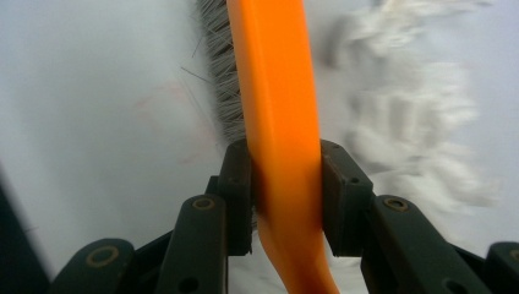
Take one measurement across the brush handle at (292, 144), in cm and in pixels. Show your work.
Physical size ≈ 2.3 cm
Endpoints: (250, 151), (319, 141)
Apparent size = √((319 - 250)² + (151 - 141)²) = 70 px
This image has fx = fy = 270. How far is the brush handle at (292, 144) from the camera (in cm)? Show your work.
Distance = focal length × physical size / apparent size = 270 × 2.3 / 70 = 8.9 cm
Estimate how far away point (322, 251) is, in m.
0.090
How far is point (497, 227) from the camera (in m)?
0.159
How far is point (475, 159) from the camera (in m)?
0.160
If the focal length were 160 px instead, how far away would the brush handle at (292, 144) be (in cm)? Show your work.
Distance = focal length × physical size / apparent size = 160 × 2.3 / 70 = 5.3 cm
